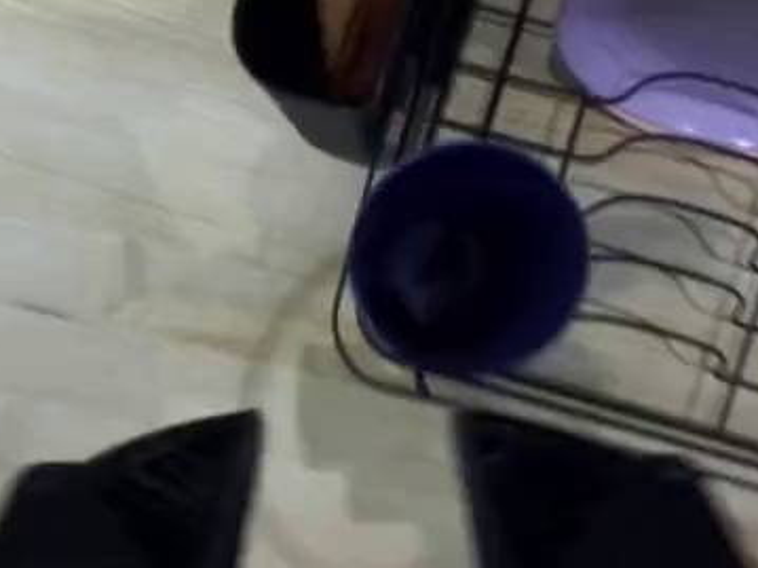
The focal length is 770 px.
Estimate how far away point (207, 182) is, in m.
0.381
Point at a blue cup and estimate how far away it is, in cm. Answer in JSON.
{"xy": [467, 248], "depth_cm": 37.4}
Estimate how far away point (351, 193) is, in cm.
38.1
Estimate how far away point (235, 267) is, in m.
0.384
